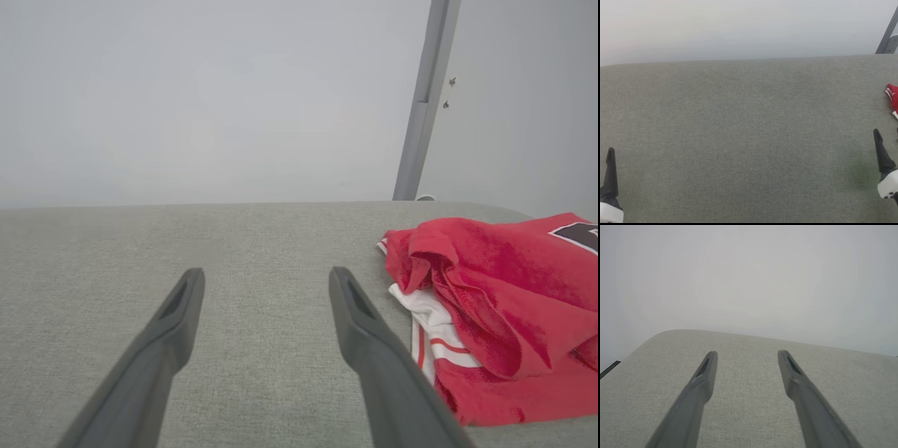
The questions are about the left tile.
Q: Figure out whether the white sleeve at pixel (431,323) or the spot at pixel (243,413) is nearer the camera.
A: the spot at pixel (243,413)
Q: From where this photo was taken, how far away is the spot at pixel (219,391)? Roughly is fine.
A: 0.19 metres
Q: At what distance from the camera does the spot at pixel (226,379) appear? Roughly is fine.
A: 0.19 metres
